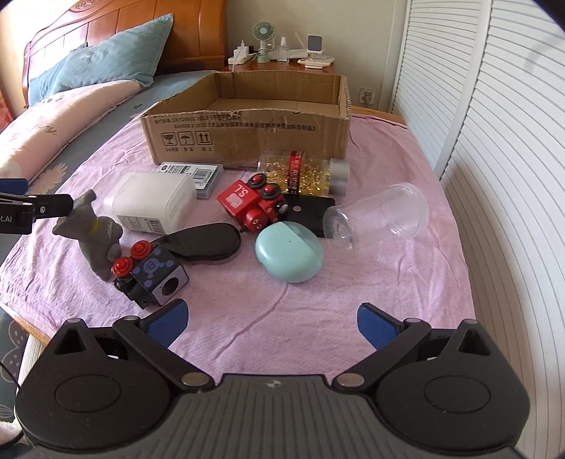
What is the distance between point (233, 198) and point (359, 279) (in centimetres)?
13.3

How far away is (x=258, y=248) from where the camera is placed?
0.719ft

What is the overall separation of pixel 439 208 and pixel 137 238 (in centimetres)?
34.2

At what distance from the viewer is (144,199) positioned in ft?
0.74

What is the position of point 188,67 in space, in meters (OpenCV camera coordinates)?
(-0.407, -0.840, 1.011)

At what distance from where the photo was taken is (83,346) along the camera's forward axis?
0.210 feet

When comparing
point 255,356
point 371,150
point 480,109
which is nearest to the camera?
point 255,356

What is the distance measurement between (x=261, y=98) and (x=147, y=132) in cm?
26.4

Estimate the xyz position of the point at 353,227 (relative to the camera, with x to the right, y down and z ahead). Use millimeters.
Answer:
(64, -11, 202)

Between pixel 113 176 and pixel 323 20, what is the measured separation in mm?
1251

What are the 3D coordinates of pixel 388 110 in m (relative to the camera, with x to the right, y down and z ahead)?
(0.626, -0.711, 1.194)

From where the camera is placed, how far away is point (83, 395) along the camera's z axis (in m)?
0.04

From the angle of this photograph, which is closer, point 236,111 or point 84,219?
point 84,219

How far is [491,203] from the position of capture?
0.38m

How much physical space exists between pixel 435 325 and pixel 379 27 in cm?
139.1

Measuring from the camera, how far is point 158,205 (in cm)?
22.1

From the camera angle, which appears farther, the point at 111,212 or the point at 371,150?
the point at 371,150

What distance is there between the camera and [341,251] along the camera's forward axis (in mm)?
234

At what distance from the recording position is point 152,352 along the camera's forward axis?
65mm

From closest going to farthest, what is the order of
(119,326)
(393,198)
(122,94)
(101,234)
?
1. (119,326)
2. (101,234)
3. (393,198)
4. (122,94)

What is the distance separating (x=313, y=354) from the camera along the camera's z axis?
17.3 cm

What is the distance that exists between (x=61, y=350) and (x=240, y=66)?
1.21 metres

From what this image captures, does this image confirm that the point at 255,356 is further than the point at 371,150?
No
